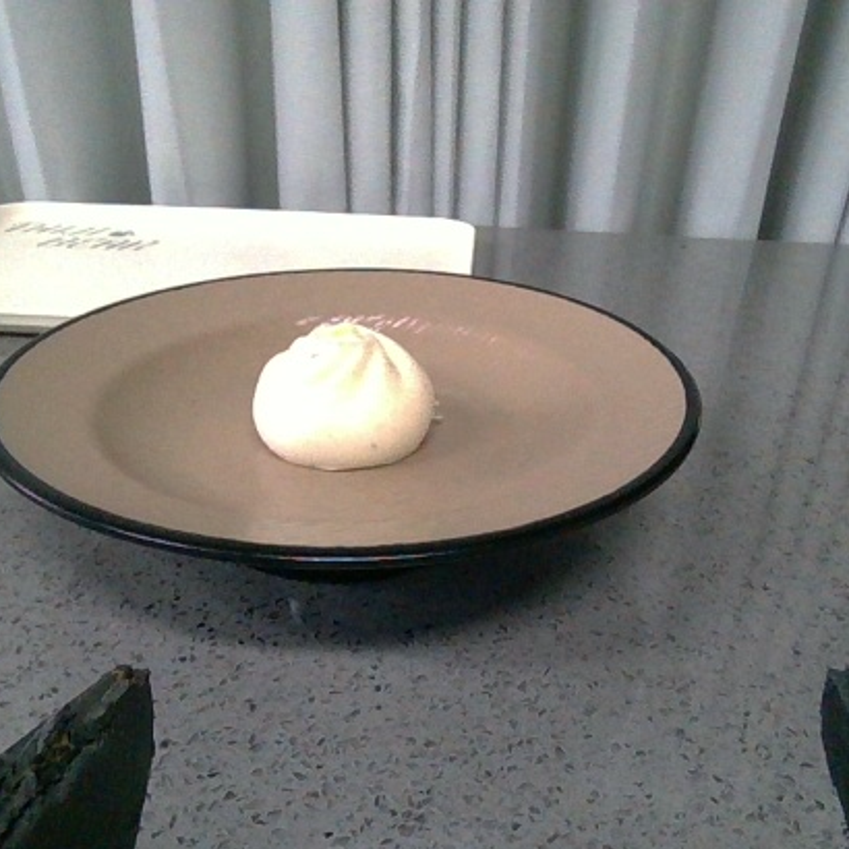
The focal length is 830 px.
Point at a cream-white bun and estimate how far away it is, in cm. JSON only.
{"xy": [344, 402], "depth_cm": 24.7}
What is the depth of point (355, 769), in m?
0.187
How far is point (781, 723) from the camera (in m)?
0.202
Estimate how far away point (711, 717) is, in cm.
20.3
